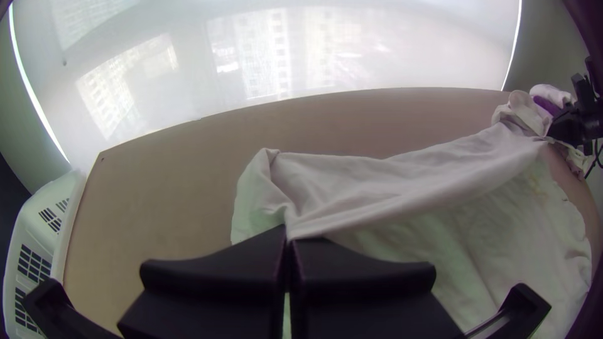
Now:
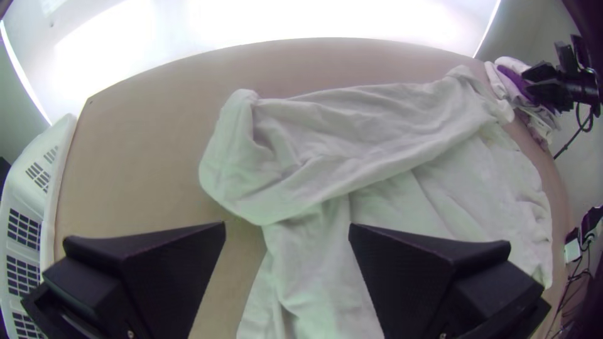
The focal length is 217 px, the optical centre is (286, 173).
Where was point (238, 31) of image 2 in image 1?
[269, 86]
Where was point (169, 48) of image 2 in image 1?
[191, 104]
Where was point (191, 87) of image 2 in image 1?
[215, 161]
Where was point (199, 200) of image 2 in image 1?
hidden
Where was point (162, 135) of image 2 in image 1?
[180, 227]
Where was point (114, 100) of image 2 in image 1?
[128, 164]
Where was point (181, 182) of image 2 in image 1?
hidden
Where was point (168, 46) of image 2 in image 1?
[189, 101]
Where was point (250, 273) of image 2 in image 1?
out of view
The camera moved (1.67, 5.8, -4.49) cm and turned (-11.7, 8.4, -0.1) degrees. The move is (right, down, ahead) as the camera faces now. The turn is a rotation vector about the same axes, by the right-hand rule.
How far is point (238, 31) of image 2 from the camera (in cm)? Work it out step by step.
Match in image 1: (269, 86)
Lens distortion: too large to triangulate
Depth ≈ 33.1 cm
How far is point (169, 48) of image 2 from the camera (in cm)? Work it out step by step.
Match in image 1: (191, 104)
Lens distortion: too large to triangulate
Depth ≈ 30.9 cm
